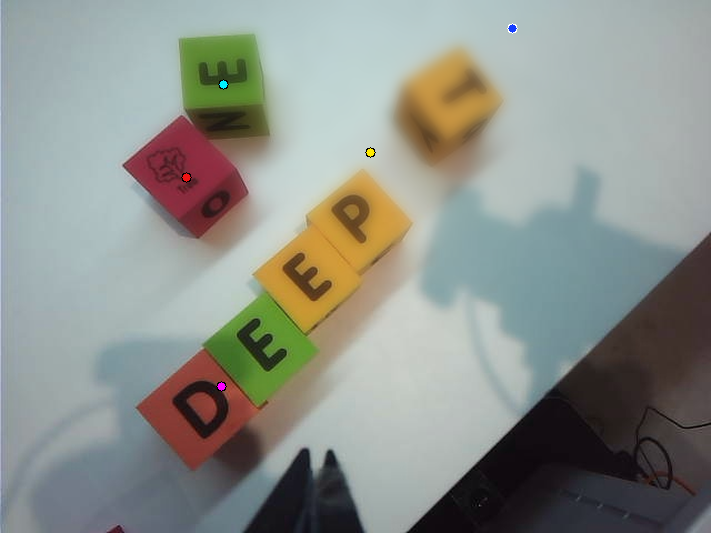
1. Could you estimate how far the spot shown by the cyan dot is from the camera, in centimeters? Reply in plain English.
About 33.5 cm from the camera.
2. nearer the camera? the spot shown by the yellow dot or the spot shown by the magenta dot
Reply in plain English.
The spot shown by the magenta dot, by the look of it.
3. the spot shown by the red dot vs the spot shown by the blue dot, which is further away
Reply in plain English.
My answer is the spot shown by the blue dot.
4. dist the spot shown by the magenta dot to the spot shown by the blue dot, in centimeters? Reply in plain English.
That's roughly 35.6 cm.
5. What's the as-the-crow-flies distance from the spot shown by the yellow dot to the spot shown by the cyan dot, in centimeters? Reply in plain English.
11.5 cm
